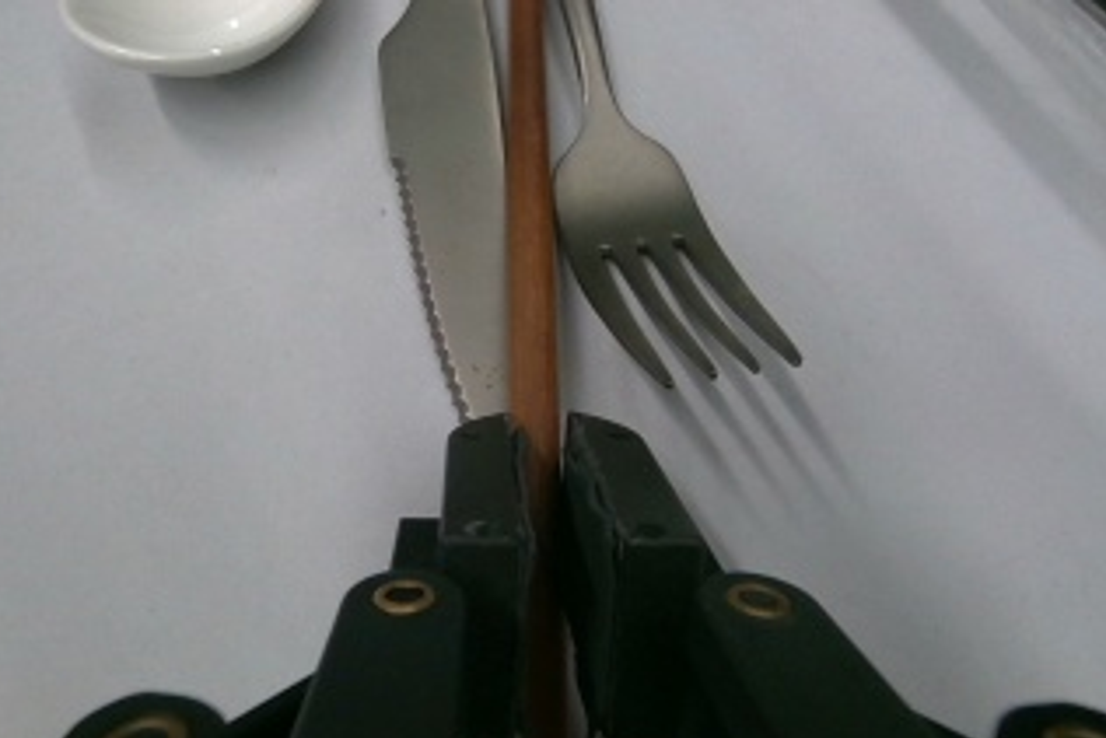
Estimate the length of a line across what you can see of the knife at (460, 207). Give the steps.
Real span ~ 1.6 cm
Opposite edges: (407, 213), (502, 203)
Span in pixels = sqrt((502 - 407)**2 + (213 - 203)**2) = 96 px
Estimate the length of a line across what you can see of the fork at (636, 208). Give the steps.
Real span ~ 2.4 cm
Opposite edges: (564, 251), (684, 180)
Span in pixels = sqrt((684 - 564)**2 + (251 - 180)**2) = 139 px
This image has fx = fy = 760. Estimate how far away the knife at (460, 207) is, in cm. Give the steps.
Distance = focal length * real span / span in pixels = 760 * 1.6 / 96 = 12.7 cm
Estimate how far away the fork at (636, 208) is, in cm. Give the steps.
Distance = focal length * real span / span in pixels = 760 * 2.4 / 139 = 13.1 cm
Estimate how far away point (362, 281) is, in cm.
12.8
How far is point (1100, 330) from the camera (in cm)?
11.8
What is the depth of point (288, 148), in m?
0.138
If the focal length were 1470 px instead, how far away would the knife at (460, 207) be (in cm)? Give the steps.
Distance = focal length * real span / span in pixels = 1470 * 1.6 / 96 = 24.5 cm
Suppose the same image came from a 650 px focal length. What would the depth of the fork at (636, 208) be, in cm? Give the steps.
Distance = focal length * real span / span in pixels = 650 * 2.4 / 139 = 11.2 cm
